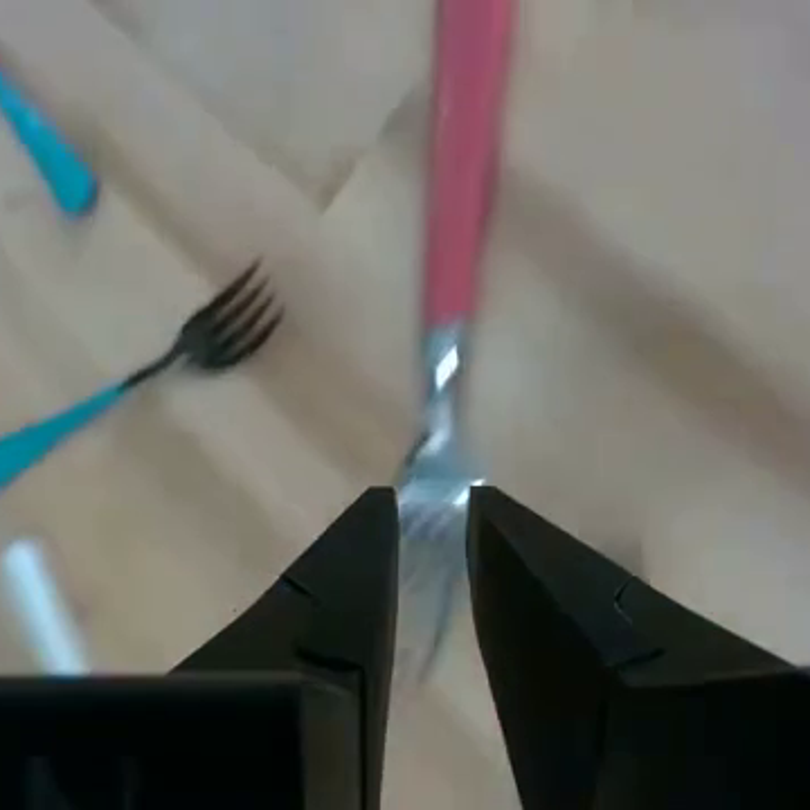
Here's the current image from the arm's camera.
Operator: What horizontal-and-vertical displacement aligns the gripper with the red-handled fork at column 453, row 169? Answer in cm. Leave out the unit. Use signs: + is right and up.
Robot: +0.9, +4.5
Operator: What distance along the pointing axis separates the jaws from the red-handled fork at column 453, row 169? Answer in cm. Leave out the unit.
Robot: 10.4
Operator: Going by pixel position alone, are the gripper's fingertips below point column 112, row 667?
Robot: no
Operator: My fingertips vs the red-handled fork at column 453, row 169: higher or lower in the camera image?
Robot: lower
